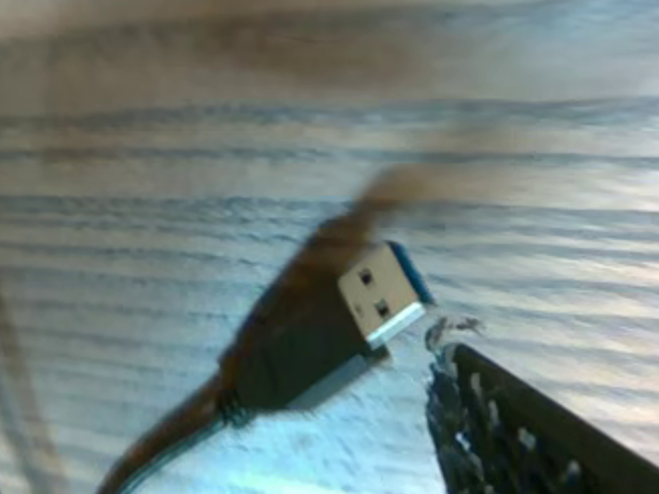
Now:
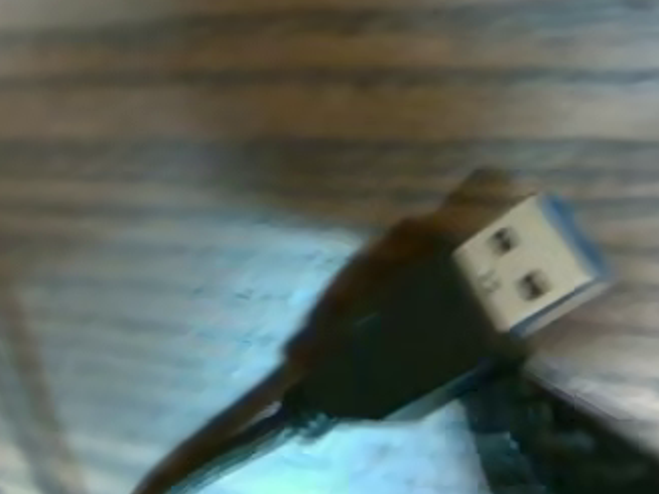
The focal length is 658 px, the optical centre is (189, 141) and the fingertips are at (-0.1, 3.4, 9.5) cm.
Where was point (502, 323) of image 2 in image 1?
[364, 336]
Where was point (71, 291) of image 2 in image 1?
[56, 313]
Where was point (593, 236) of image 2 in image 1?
[445, 271]
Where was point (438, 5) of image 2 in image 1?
[327, 105]
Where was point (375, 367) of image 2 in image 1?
[281, 372]
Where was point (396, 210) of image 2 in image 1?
[302, 251]
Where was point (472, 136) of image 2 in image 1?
[356, 198]
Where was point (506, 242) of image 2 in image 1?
[366, 278]
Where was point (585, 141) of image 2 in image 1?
[434, 203]
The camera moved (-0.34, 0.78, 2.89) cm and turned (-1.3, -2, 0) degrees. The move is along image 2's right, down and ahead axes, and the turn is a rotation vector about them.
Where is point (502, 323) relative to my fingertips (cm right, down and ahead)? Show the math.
Same point in image 1: (364, 336)
Lens distortion: small
Corrected for the turn = (364, 336) rotated by (1.3, 2, 0) degrees = (388, 322)
Shift in x = 388 - 502 = -114 px
Pixels from centre = 388 - 189 = 199 px
Depth = (focal length * move right - pixels from centre * move ahead) / shift = (658 * (-0.34) - 199 * 2.89) / (-114) = (-223.72 - 575.11) / (-114) = -798.83 / (-114) = 7.0 cm
Right of the camera = (x - centre x) * depth / focal length = (502 - 189) * 7.0 / 658 = 3.3 cm
Down from the camera = (y - centre y) * depth / focal length = (323 - 141) * 7.0 / 658 = 1.9 cm
From the fingertips = (right, down, depth) - fingertips = (3.3, 1.9, 7.0) - (-0.1, 3.4, 9.5) = (3.4, -1.5, -2.5) cm
Is that point where the fingertips would close? no
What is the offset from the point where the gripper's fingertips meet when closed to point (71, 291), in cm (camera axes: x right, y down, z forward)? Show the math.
Same point in image 1: (56, 313)
Lens distortion: small
Corrected for the turn = (56, 313) rotated by (1.3, 2, 0) degrees = (80, 296)
Shift in x = 80 - 71 = 9 px, too small to triangulate
Depth ≈ 10.2 cm
Right of the camera = (x - centre x) * depth / focal length = (71 - 189) * 10.2 / 658 = -1.8 cm
Down from the camera = (y - centre y) * depth / focal length = (291 - 141) * 10.2 / 658 = 2.3 cm
From the fingertips = (right, down, depth) - fingertips = (-1.8, 2.3, 10.2) - (-0.1, 3.4, 9.5) = (-1.7, -1.1, 0.7) cm
Is that point where the fingertips would close? maybe
